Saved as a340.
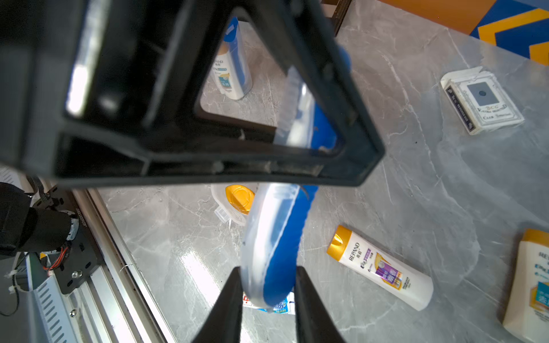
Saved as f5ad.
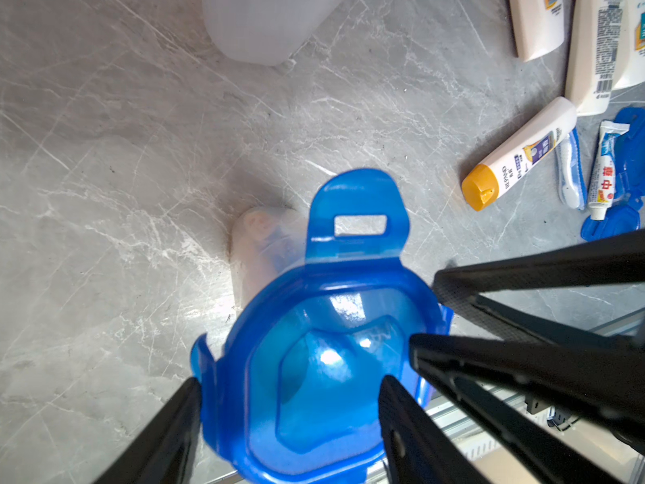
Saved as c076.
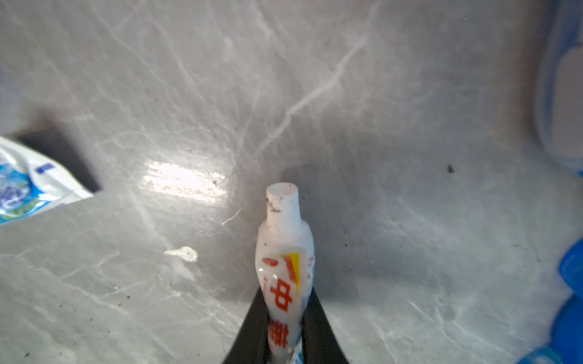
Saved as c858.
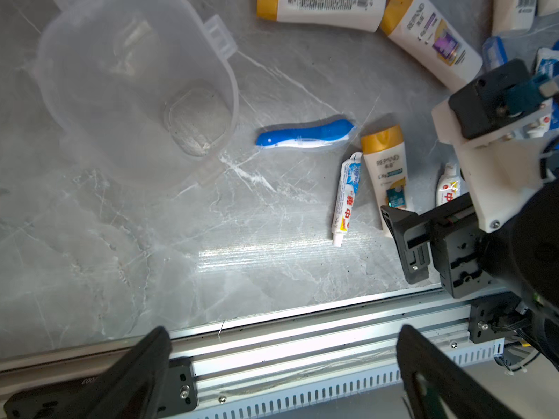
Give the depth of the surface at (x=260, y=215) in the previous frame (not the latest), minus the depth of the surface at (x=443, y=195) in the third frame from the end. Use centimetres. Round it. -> -20
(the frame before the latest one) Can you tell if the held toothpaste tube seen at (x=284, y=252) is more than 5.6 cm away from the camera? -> yep
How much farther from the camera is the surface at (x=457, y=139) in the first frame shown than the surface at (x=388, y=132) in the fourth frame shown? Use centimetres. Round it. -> 6
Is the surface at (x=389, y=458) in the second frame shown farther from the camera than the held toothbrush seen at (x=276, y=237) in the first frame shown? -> yep
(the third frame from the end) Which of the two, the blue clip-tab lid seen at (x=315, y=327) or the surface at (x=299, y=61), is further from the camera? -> surface at (x=299, y=61)
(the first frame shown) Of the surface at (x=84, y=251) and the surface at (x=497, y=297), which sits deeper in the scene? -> surface at (x=84, y=251)
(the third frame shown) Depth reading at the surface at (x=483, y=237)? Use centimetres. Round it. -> 9
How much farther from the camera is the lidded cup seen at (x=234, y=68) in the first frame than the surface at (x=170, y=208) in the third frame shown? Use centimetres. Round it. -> 26
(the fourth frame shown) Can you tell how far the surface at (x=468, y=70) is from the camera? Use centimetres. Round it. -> 24
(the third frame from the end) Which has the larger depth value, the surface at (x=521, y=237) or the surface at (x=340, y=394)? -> surface at (x=521, y=237)
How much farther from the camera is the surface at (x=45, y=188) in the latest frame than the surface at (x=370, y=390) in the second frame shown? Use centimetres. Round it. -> 13
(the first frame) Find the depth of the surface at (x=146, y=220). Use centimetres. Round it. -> 34
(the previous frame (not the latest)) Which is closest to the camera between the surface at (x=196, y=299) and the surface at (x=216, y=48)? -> surface at (x=216, y=48)
